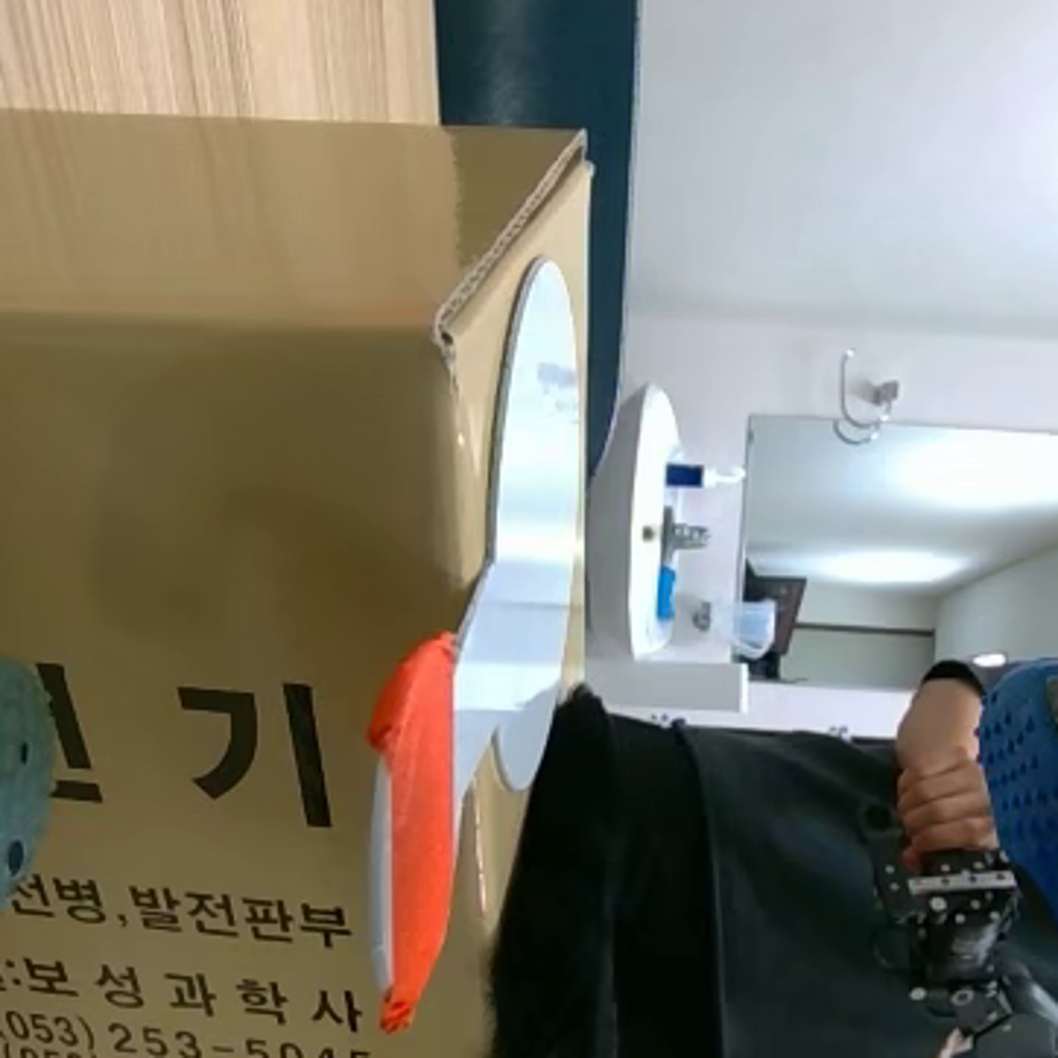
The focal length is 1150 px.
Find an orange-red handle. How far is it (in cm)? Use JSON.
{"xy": [413, 822], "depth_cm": 8.9}
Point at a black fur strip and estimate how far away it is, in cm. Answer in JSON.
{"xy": [547, 1056], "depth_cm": 15.1}
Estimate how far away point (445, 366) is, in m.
0.102
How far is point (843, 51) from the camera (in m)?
1.611
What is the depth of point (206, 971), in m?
0.148
